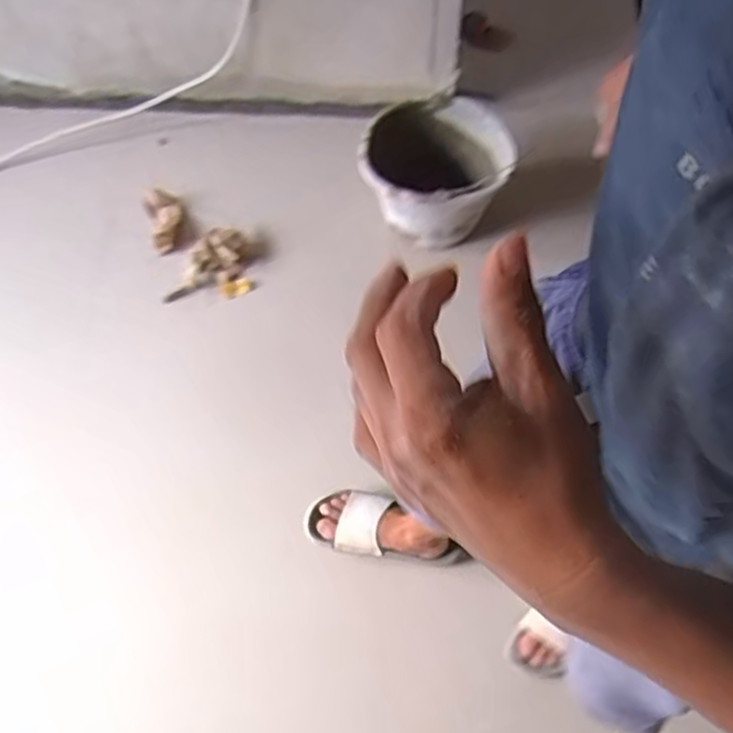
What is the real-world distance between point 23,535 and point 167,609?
0.309 metres

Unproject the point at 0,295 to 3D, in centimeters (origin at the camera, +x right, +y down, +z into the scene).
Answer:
(-73.6, -14.1, 151.6)

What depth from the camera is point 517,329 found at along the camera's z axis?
0.260m

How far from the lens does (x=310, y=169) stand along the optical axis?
1.767 metres

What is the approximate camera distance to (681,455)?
322 mm

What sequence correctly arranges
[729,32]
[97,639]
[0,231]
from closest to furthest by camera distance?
1. [729,32]
2. [97,639]
3. [0,231]

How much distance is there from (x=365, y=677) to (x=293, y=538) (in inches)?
12.75

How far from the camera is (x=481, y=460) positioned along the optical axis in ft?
0.811

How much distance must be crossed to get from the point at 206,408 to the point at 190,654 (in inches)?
19.53

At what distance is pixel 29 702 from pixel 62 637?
12.4 cm

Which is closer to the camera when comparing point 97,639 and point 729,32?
point 729,32

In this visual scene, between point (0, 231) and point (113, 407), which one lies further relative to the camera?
point (0, 231)

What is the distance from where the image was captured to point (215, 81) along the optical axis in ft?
5.195

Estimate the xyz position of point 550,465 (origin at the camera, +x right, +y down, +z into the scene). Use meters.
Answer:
(0.063, 0.034, 0.246)

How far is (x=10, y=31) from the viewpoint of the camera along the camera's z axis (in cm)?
151.1

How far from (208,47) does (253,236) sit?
1.696ft

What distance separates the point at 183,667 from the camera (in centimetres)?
143.3

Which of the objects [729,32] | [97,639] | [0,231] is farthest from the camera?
[0,231]

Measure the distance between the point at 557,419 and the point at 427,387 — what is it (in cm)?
4.7

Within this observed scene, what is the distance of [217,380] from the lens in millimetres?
1536

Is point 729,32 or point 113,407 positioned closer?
point 729,32

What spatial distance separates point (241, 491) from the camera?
1.556 meters

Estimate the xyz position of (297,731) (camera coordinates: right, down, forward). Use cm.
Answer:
(-13.2, 70.4, 136.9)
